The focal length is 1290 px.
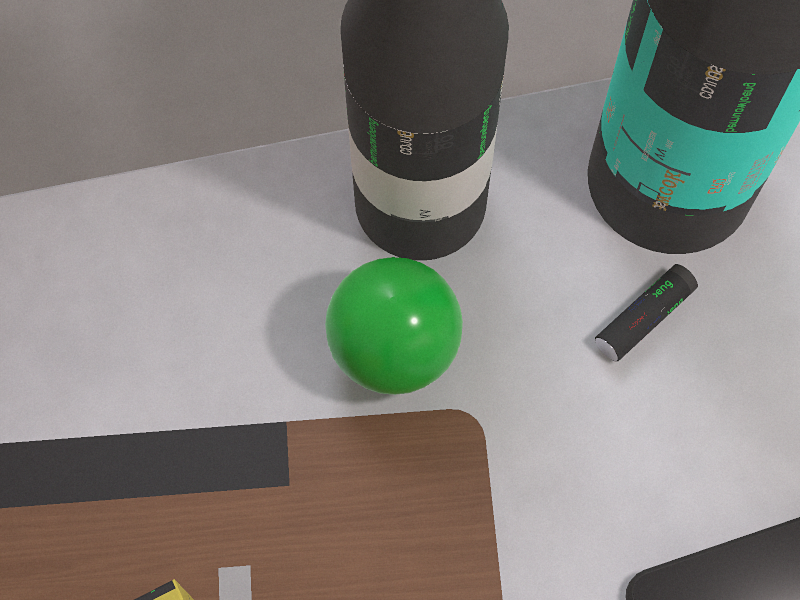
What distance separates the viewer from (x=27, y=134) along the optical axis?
93.0cm

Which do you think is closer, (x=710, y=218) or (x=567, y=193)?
(x=710, y=218)

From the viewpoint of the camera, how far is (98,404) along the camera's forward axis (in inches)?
21.77

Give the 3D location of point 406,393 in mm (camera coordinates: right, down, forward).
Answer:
(3, 40, 554)

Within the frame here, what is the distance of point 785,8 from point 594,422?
207mm

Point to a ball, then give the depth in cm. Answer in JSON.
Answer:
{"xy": [394, 325], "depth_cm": 50.7}

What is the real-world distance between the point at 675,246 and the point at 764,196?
2.10 inches

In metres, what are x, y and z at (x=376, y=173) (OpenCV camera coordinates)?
(-0.009, -0.050, 0.513)

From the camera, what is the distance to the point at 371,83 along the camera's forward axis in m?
0.452

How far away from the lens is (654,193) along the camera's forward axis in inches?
20.98

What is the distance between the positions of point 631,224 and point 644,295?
32 mm

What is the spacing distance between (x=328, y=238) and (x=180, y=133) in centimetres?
42.6

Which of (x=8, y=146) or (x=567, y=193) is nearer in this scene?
(x=567, y=193)

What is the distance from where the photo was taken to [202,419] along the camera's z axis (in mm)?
550

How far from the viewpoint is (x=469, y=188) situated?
20.73 inches

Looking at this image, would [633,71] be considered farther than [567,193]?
No

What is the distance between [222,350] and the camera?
0.562m

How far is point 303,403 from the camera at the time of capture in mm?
553
